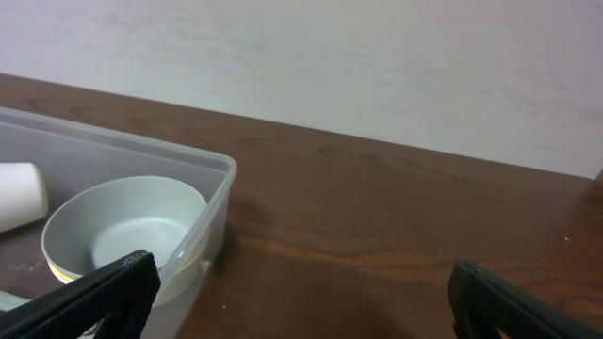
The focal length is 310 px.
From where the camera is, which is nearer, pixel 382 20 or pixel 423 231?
pixel 423 231

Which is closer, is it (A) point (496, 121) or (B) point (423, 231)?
(B) point (423, 231)

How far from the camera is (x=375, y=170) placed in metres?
0.506

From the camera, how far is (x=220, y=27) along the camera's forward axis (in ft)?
1.726

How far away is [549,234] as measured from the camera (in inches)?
16.60

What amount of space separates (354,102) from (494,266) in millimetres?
339

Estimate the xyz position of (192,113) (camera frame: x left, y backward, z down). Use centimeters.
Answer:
(20.6, -59.3, -10.7)

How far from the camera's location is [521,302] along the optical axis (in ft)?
0.217

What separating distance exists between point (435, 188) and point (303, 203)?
226 millimetres

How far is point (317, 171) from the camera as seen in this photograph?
47.7 cm

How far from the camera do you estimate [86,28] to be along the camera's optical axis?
55.6cm

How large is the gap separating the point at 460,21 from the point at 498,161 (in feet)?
0.921

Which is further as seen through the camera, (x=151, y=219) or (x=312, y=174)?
(x=312, y=174)

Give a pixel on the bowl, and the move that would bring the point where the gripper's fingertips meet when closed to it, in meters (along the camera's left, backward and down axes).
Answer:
(122, 221), offset (0.166, -0.193, 0.016)

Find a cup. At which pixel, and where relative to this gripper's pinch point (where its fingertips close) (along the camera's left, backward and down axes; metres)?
(18,194), offset (0.254, -0.180, -0.011)

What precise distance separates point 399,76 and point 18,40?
2.377 feet

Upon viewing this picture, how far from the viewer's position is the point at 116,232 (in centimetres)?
28.4

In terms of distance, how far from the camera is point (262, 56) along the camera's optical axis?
540 millimetres

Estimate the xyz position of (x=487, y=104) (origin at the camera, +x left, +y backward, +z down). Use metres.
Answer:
(-0.336, -0.541, -0.113)
